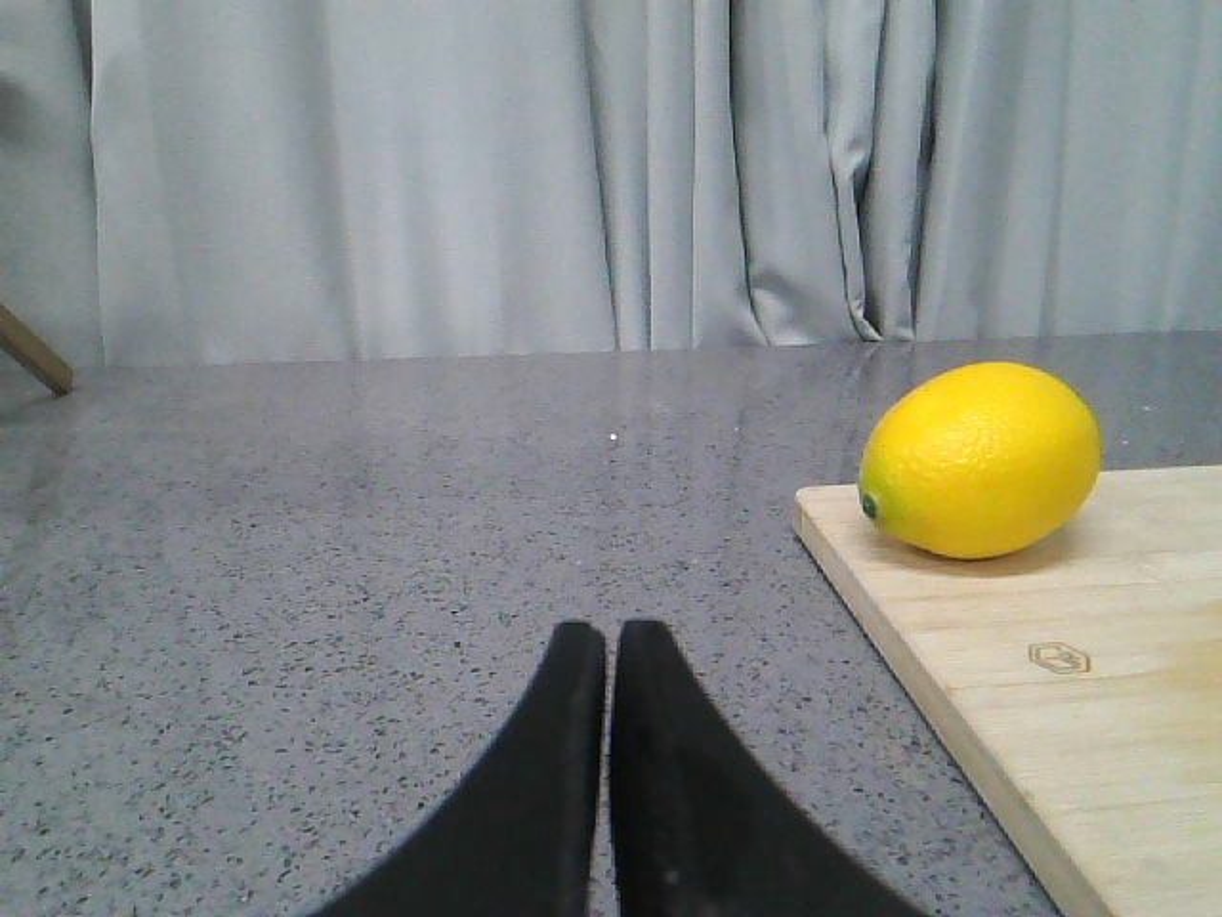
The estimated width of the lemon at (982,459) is 3.1 inches.
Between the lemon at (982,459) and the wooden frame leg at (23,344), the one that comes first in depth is the lemon.
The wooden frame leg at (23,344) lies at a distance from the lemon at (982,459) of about 21.9 inches.
